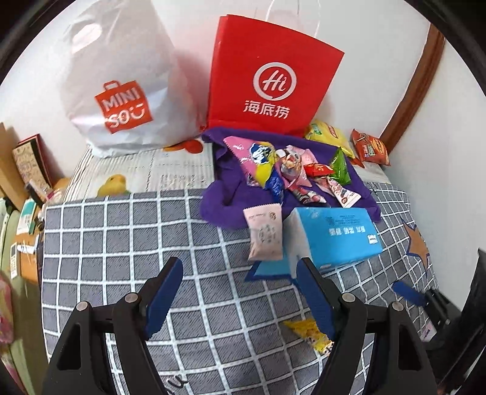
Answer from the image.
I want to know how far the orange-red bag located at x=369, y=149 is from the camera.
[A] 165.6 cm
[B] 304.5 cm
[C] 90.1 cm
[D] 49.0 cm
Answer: D
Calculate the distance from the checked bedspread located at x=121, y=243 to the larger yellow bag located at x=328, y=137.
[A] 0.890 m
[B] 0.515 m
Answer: B
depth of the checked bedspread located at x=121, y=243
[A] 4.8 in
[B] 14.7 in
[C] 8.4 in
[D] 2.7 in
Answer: C
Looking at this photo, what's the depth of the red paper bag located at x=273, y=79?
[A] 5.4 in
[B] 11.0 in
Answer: B
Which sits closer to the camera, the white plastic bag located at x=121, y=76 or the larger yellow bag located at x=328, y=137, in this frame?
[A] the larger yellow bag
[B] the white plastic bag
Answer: B
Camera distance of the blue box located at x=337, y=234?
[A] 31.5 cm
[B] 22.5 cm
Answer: B
